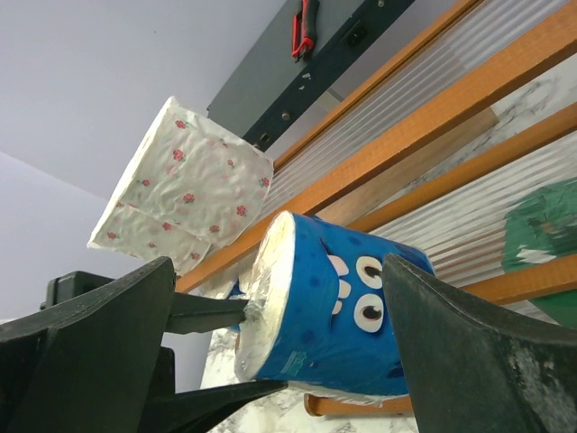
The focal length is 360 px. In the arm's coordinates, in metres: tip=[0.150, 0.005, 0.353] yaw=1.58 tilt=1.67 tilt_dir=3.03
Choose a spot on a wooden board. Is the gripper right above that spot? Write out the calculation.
Wooden board: pixel (550, 42)
Spot straight below the gripper: (384, 319)
Offset right in the image ≈ 0.130 m
Offset up in the image ≈ 0.068 m
Image right, in the arm's axes = (cos(yaw), sin(yaw)) = (cos(1.58), sin(1.58)) = (-0.009, 1.000)
Image up, in the arm's axes = (-sin(yaw), cos(yaw)) = (-1.000, -0.009)
Move = offset right · image right + offset up · image up = 0.130 · (-0.009, 1.000) + 0.068 · (-1.000, -0.009) = (-0.069, 0.129) m
New position = tip + move = (0.150, 0.005) + (-0.069, 0.129) = (0.081, 0.134) m
Distance to move = √((-0.069)² + 0.129²) = 0.146 m
Lined up (within 0.02 m)? 0.146 ≥ 0.02, so no
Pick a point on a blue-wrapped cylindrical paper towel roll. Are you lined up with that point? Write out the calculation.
Blue-wrapped cylindrical paper towel roll: pixel (317, 331)
Spot straight below the gripper: (384, 319)
Offset right in the image ≈ -0.031 m
Offset up in the image ≈ 0.001 m
Image right, in the arm's axes = (cos(yaw), sin(yaw)) = (cos(1.58), sin(1.58)) = (-0.009, 1.000)
Image up, in the arm's axes = (-sin(yaw), cos(yaw)) = (-1.000, -0.009)
Move = offset right · image right + offset up · image up = -0.031 · (-0.009, 1.000) + 0.001 · (-1.000, -0.009) = (-0.001, -0.031) m
New position = tip + move = (0.150, 0.005) + (-0.001, -0.031) = (0.149, -0.026) m
Distance to move = √((-0.001)² + (-0.031)²) = 0.031 m
Lined up (within 0.02 m)? 0.031 ≥ 0.02, so no
